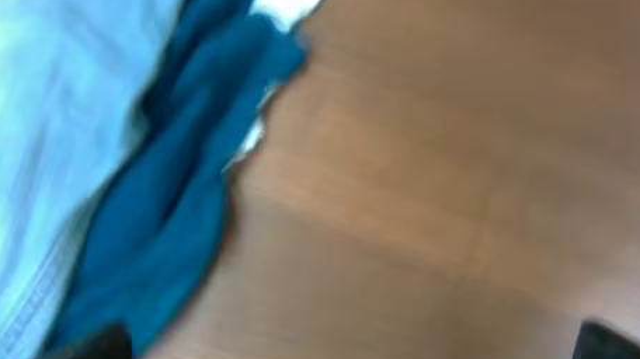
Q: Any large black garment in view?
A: No
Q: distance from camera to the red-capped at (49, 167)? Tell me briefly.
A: No red-capped in view, so I can't say.
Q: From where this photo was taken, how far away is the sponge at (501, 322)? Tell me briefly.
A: I'd need a view that shows the sponge, and this one doesn't.
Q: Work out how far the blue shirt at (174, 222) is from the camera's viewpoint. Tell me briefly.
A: I'd estimate 0.322 m.
